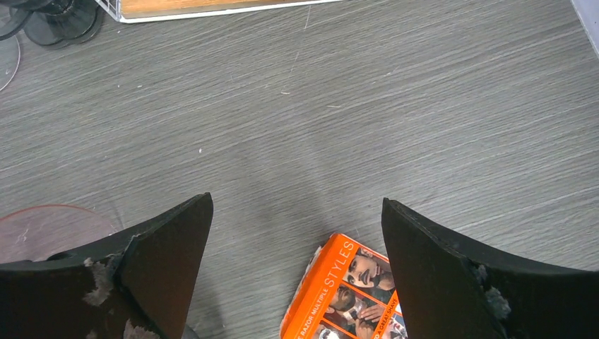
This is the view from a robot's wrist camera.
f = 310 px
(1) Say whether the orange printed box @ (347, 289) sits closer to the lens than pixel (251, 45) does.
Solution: Yes
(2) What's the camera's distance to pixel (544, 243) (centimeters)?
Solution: 25.7 cm
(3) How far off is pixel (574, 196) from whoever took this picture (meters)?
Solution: 0.261 m
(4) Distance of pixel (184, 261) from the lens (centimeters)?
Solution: 11.7 cm
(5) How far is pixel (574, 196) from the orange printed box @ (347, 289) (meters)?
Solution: 0.214 m
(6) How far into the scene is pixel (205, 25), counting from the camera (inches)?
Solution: 11.9 in
